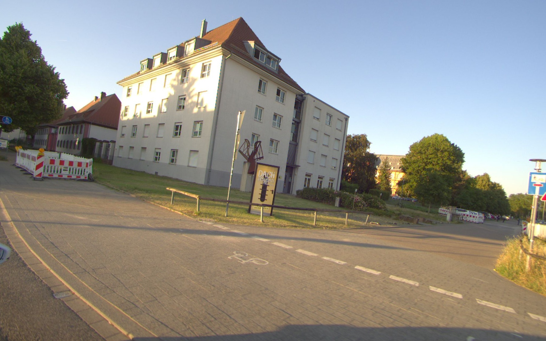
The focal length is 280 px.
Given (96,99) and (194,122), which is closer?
(194,122)

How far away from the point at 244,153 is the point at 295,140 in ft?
30.5

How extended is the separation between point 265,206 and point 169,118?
22.4 m

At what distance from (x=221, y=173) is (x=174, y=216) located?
55.6ft

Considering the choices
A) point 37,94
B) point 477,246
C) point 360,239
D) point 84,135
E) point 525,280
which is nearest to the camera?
point 525,280

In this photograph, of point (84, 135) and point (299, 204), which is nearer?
point (299, 204)

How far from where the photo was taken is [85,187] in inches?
525

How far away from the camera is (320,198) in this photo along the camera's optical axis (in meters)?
27.2

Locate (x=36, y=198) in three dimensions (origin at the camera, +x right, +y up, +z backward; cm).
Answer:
(-760, -62, -899)

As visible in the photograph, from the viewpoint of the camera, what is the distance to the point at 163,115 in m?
31.0

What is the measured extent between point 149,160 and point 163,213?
25.7 metres

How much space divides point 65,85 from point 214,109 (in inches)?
582

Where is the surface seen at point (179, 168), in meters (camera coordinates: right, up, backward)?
(-9.39, 0.95, -27.65)

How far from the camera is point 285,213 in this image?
45.7 ft

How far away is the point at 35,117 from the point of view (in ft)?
80.1

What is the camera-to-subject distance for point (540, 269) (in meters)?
7.11

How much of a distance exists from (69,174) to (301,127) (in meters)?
24.2

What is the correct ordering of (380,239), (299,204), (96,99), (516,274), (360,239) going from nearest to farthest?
(516,274) < (360,239) < (380,239) < (299,204) < (96,99)

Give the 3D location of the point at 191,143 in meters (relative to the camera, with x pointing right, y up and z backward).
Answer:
(-7.82, 3.19, -26.55)

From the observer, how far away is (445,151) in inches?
2635

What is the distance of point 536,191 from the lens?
309 inches

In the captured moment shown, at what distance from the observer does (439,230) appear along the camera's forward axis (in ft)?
65.0

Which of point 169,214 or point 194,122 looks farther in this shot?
point 194,122
